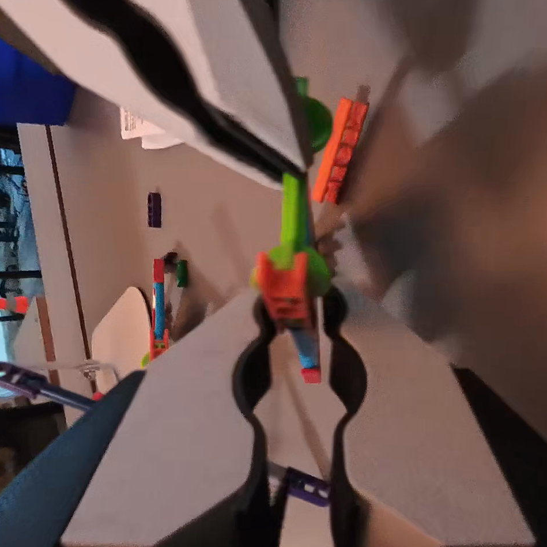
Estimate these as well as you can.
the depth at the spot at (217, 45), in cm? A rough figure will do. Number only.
10
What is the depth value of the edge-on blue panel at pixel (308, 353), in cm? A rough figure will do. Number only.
13
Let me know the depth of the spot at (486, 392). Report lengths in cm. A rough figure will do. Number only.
8
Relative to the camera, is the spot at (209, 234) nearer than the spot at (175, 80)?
No
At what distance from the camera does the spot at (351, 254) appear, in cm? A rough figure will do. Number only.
18
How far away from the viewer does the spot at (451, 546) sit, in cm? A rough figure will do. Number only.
6
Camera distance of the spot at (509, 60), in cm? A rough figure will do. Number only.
13
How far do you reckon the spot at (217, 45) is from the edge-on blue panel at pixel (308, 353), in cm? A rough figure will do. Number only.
8
